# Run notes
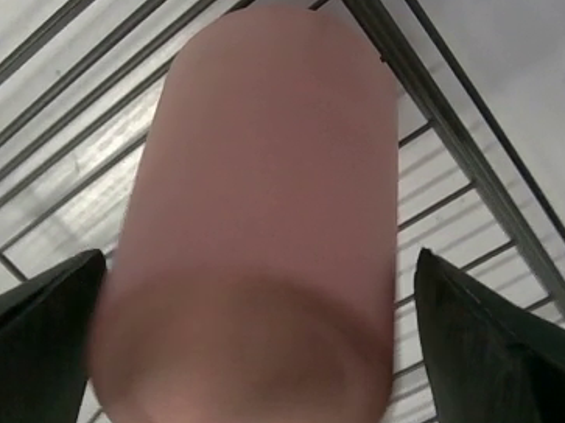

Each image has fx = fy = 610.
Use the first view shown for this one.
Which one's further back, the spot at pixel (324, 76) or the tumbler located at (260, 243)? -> the spot at pixel (324, 76)
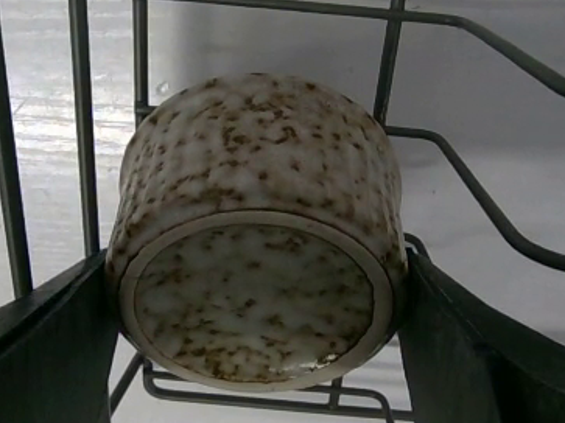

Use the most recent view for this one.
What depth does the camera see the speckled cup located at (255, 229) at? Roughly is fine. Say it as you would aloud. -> one hundred fourteen millimetres
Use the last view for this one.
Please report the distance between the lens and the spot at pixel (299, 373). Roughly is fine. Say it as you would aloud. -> one hundred thirty-five millimetres
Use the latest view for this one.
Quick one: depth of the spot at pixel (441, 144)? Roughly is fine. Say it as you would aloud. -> one hundred eighty-one millimetres
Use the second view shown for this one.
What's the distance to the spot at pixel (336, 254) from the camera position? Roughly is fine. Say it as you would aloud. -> one hundred seventeen millimetres
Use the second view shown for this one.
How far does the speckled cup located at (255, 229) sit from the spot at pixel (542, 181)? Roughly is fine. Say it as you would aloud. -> one hundred thirteen millimetres
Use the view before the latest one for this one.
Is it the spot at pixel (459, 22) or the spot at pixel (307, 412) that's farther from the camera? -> the spot at pixel (459, 22)
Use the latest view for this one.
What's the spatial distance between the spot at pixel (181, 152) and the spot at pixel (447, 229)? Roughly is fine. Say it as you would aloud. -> one hundred seven millimetres
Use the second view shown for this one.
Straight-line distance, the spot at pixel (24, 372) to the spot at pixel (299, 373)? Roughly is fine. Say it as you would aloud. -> sixty-three millimetres
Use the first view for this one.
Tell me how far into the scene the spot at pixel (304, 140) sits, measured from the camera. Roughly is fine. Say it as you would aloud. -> one hundred twenty-nine millimetres
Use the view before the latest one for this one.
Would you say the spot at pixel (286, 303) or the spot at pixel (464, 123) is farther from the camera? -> the spot at pixel (464, 123)
